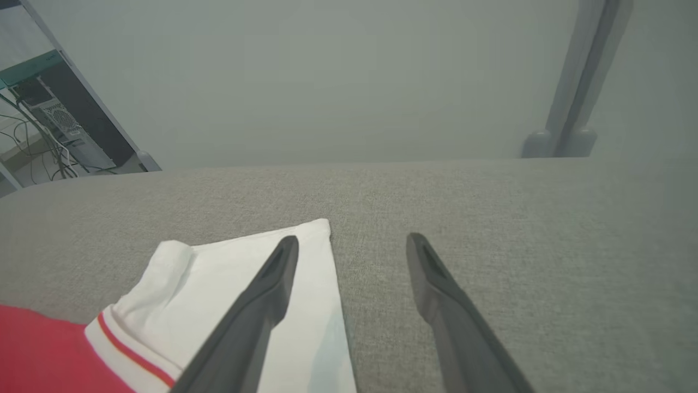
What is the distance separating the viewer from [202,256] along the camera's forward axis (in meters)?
0.201

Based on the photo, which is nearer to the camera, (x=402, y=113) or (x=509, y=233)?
(x=509, y=233)

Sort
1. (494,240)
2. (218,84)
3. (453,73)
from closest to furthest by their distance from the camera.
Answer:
(494,240) → (453,73) → (218,84)

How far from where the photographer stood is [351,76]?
17.85 inches

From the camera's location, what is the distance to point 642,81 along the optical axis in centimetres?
35.3

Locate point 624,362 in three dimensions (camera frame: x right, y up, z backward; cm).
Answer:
(12.4, -7.5, -11.4)

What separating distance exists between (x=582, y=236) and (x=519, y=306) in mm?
75

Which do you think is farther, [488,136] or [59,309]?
[488,136]

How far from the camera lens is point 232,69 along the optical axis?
49.3 centimetres

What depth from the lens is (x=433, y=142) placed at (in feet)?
1.629

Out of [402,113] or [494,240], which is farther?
[402,113]

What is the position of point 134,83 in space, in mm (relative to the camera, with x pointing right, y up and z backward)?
(-447, 234, -549)

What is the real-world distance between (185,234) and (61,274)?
121 mm

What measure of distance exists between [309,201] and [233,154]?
476 millimetres

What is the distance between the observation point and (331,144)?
0.553m

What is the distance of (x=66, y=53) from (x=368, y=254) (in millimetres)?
760

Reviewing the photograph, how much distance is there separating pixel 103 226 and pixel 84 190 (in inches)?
5.88

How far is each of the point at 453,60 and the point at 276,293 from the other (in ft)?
1.424

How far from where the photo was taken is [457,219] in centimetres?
19.7

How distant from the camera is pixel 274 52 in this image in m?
0.455

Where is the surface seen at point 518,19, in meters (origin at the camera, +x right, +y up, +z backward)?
(0.226, 0.232, -0.348)

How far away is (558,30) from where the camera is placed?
0.343 m

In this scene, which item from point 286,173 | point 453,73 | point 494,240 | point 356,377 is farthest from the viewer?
point 453,73
